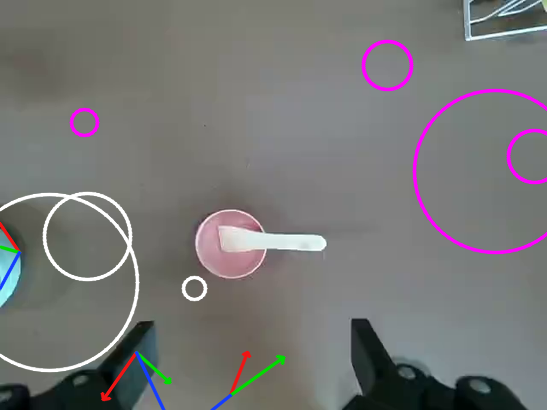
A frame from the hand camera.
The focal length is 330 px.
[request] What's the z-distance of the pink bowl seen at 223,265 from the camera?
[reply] Approx. 0.581 meters.
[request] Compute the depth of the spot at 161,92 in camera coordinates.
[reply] Approx. 0.570 meters.
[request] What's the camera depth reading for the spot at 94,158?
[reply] Approx. 0.585 meters.
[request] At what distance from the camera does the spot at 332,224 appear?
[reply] Approx. 0.612 meters.
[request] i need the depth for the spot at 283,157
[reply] Approx. 0.591 meters.
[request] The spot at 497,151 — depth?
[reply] Approx. 0.595 meters.
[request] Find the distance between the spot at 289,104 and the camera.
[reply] Approx. 0.577 meters.
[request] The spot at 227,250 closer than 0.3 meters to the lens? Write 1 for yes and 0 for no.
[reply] 0
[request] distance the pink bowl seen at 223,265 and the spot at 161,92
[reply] Approx. 0.319 meters.
